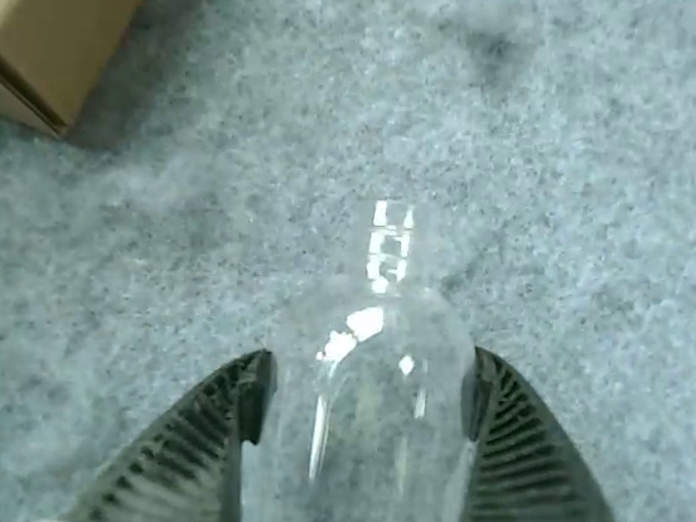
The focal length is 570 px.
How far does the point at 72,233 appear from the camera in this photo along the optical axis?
0.147 meters

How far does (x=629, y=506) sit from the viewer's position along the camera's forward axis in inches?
5.43

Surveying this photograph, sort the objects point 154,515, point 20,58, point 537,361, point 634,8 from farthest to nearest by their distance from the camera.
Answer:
point 634,8
point 537,361
point 20,58
point 154,515

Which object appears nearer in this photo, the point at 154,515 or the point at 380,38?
the point at 154,515

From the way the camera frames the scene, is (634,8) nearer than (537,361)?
No

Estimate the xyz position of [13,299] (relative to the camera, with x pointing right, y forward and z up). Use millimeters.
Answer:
(-84, 143, -10)

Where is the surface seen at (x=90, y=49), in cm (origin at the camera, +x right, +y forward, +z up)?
(-6.6, 14.7, 5.4)

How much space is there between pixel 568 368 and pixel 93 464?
0.118 m

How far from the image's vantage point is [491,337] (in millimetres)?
145

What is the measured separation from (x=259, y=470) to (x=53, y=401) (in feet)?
0.176

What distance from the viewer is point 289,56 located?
16.0 centimetres

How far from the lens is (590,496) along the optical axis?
0.276 ft

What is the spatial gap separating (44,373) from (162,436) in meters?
0.062

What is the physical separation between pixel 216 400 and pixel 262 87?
0.296 feet

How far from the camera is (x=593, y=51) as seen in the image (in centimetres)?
16.4

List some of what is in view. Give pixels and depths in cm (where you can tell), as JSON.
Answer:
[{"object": "clear bottle", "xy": [375, 400]}, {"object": "grey mat", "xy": [589, 148], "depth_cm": 15.7}]

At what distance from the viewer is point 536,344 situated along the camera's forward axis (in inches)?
5.71

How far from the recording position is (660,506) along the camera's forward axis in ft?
0.453
